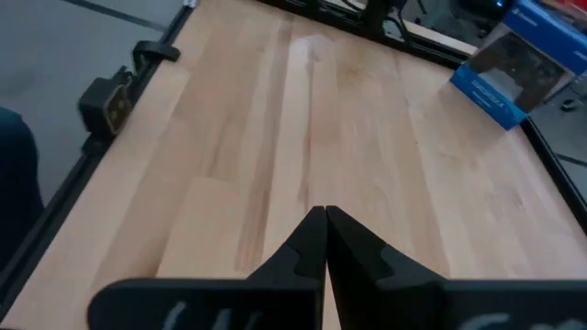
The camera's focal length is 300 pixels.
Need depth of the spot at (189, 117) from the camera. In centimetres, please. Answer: 37.7 centimetres
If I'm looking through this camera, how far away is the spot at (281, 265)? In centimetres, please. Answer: 6.3 centimetres
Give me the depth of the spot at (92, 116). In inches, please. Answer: 11.6 inches
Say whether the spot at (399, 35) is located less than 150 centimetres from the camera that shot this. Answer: yes
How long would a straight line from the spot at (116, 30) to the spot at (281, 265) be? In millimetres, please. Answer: 2017 millimetres
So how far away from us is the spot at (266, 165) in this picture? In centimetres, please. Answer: 37.0 centimetres
